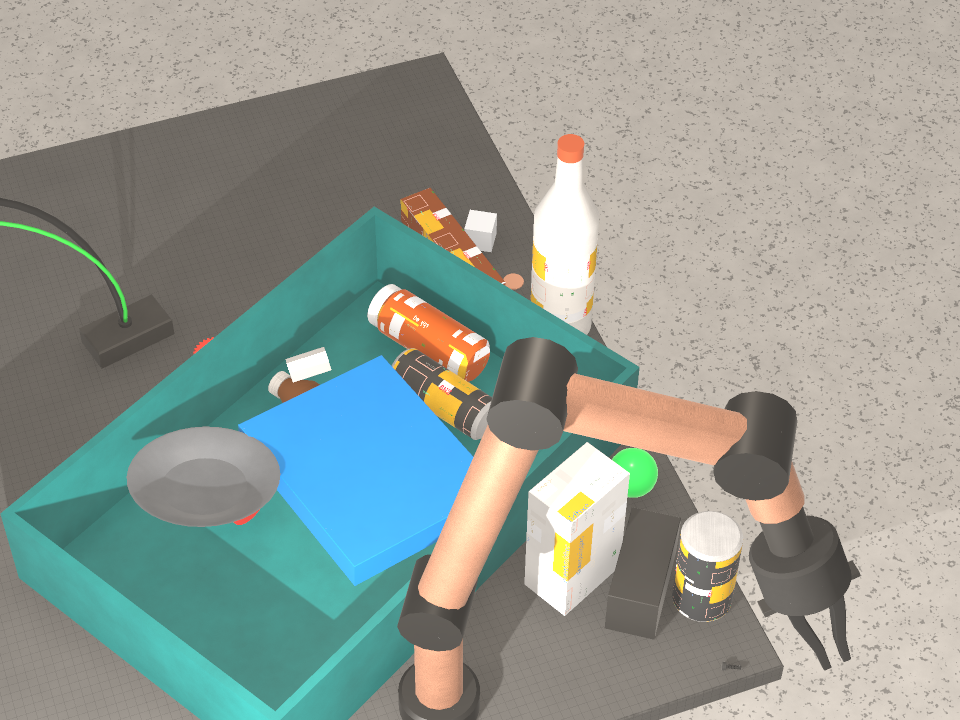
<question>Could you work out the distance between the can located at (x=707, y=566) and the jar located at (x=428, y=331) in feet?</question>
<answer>1.6 feet</answer>
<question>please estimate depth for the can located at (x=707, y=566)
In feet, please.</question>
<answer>7.0 feet</answer>
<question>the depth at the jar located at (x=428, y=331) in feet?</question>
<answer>7.9 feet</answer>
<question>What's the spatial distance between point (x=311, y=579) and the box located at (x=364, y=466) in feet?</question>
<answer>0.5 feet</answer>
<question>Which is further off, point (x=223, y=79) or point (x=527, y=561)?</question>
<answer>Point (x=223, y=79)</answer>
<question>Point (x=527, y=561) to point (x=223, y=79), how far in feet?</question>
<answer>7.2 feet</answer>
